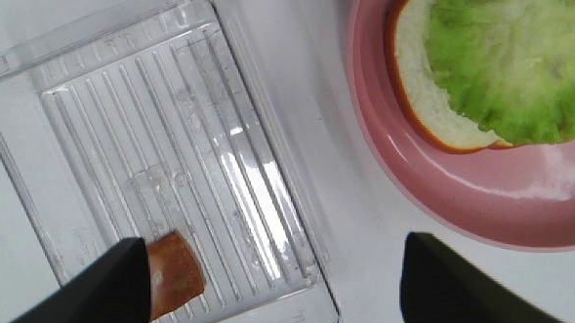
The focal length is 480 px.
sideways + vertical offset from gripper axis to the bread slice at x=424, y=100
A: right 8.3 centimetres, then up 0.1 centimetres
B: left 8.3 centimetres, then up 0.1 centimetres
A: right 8.3 centimetres, then up 0.1 centimetres
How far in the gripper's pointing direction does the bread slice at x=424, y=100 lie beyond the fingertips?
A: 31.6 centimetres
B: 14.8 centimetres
B: 14.8 centimetres
